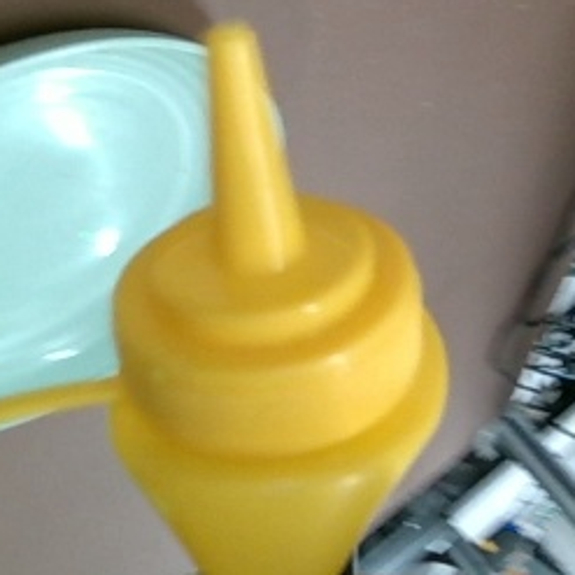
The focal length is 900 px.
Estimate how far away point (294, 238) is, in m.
0.11
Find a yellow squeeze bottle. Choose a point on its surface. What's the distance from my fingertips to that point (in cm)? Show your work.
Where the fingertips would meet: pixel (311, 541), depth ≈ 16.4 cm
Yellow squeeze bottle: pixel (285, 366), depth ≈ 10.2 cm
Forward = object depth - fingertip depth = 10.2 - 16.4 = -6.2 cm
Right of the fingertips ≈ 0.1 cm
Down from the fingertips ≈ -4.2 cm
Straight-line distance = sqrt(forward^2 + right^2 + down^2) = sqrt((-6.2)^2 + 0.1^2 + (-4.2)^2) = 7.5 cm
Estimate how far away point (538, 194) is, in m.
0.69
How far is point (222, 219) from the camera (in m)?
0.11
